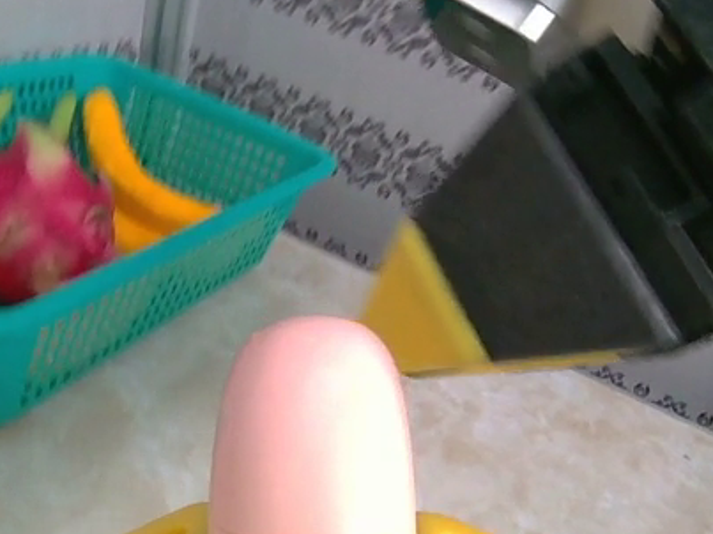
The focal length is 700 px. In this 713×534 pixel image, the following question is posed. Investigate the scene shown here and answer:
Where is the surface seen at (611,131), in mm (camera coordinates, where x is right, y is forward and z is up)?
(53, 149, 28)

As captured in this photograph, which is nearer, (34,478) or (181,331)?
(34,478)

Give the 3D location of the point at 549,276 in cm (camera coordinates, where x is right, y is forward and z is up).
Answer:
(3.8, 14.1, -0.2)

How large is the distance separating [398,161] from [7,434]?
431mm

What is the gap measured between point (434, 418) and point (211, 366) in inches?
6.24

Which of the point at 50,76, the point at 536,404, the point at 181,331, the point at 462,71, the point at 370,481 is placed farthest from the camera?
the point at 462,71

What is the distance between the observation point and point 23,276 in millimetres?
405

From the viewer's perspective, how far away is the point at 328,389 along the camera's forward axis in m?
0.06

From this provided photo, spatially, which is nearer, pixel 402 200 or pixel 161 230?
pixel 161 230

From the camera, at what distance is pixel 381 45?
643mm

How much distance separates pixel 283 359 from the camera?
66 millimetres

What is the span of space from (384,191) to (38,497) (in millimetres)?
445

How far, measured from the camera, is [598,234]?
0.454ft

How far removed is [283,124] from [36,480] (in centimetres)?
45.2

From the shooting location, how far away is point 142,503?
35.6cm

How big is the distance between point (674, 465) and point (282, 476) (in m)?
0.53

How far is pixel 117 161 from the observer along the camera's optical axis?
52.9cm

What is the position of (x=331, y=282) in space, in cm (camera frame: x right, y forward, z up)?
(-2.2, 60.4, -1.4)

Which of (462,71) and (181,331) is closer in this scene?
(181,331)

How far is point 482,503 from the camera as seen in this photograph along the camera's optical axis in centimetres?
42.9

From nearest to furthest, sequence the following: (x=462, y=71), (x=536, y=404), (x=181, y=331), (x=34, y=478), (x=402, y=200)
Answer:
(x=34, y=478) → (x=181, y=331) → (x=536, y=404) → (x=462, y=71) → (x=402, y=200)

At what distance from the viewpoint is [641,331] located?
0.13 m
